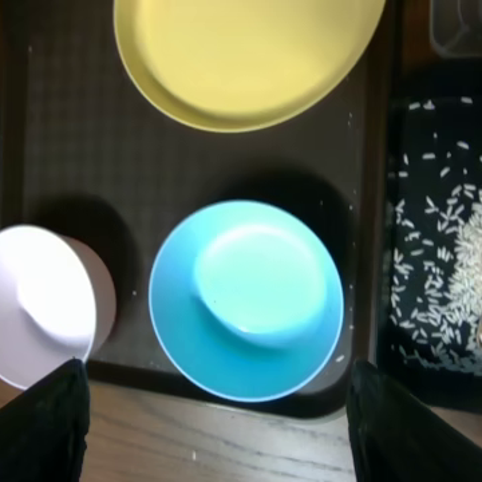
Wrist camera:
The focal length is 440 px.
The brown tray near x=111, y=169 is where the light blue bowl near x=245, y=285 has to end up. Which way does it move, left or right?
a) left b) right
a
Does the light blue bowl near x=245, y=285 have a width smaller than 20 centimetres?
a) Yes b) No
a
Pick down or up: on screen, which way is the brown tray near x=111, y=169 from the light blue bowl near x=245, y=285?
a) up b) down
a
